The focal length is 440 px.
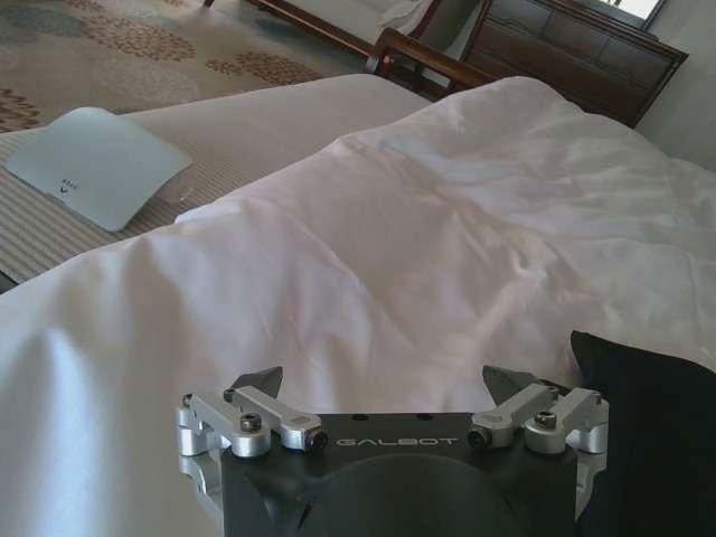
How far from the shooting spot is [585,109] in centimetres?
256.7

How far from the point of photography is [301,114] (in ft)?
3.379

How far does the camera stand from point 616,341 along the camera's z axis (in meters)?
0.414

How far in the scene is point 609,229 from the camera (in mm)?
623

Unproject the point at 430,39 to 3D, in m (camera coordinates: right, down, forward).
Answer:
(0.431, -1.432, 2.690)

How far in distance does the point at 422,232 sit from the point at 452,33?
2826 mm

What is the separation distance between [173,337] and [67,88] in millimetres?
1890

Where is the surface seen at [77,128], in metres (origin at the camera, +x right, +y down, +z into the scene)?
(-0.381, -0.197, 0.594)

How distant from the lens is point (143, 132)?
61.0 centimetres

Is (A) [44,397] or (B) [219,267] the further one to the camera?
(B) [219,267]

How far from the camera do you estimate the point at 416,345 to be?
33.2 cm

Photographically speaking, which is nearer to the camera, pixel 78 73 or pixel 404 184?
pixel 404 184

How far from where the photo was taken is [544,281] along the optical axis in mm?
444

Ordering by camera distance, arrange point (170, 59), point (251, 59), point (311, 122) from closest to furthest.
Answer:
point (311, 122)
point (170, 59)
point (251, 59)

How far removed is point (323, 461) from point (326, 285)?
7.76 inches

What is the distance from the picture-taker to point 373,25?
2.728m

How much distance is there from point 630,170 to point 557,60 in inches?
78.92

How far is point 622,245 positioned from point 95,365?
615 millimetres

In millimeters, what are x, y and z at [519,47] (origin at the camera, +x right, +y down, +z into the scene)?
(943, -1334, 2588)

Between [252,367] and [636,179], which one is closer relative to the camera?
[252,367]

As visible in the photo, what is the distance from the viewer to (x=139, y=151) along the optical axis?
0.589m

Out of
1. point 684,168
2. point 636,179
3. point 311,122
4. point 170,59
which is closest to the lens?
point 636,179

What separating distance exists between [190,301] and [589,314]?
1.199 feet
